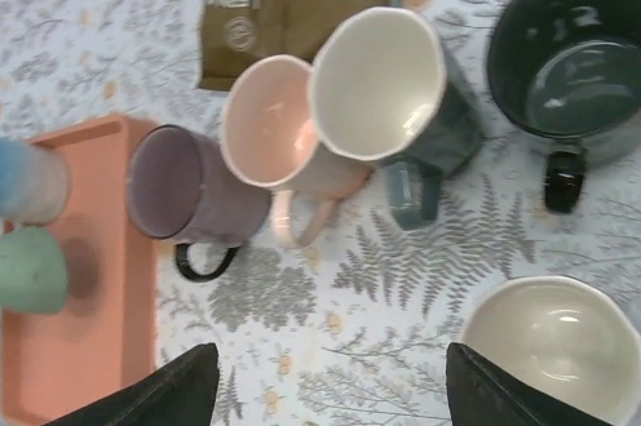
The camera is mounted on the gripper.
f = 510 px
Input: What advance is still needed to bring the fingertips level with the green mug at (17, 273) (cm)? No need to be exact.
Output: Approximately 23 centimeters.
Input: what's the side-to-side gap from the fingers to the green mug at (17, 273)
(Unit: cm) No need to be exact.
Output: Just about 30 centimeters to the left.
